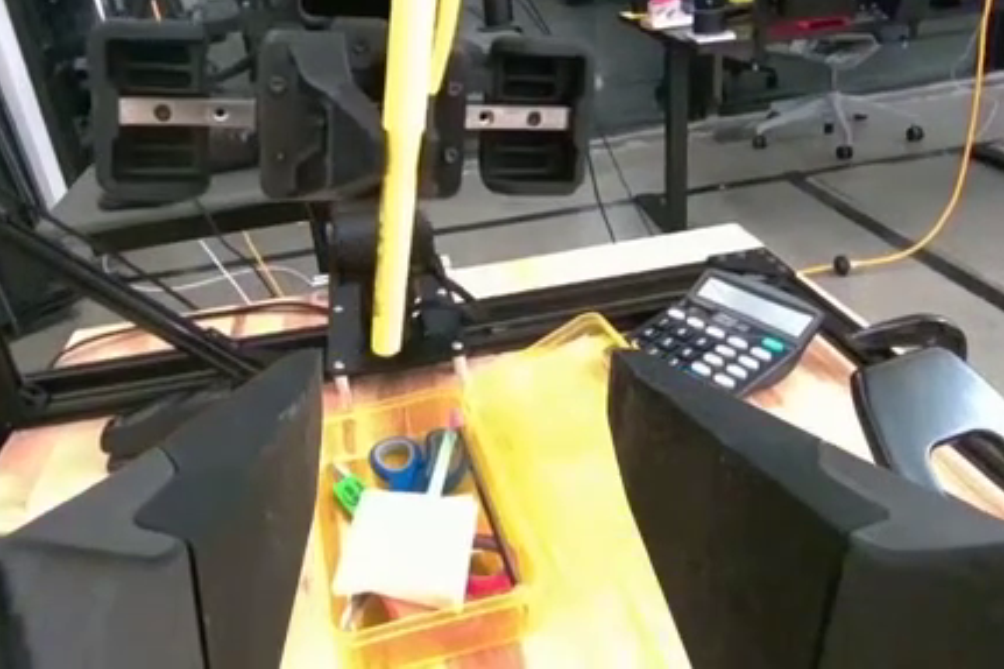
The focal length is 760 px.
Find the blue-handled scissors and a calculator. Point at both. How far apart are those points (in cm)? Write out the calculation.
Blue-handled scissors: pixel (401, 458), depth ~ 56.1 cm
Calculator: pixel (732, 334), depth ~ 61.4 cm
Difference across the image ~ 28.3 cm
Depth difference = 61.4 - 56.1 = 5.3 cm
Distance = sqrt(difference across the image**2 + depth difference**2) = sqrt(28.3**2 + 5.3**2) = 28.8 cm
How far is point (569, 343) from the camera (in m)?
0.666
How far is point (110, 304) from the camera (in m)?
0.648
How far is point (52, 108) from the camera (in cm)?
337.3
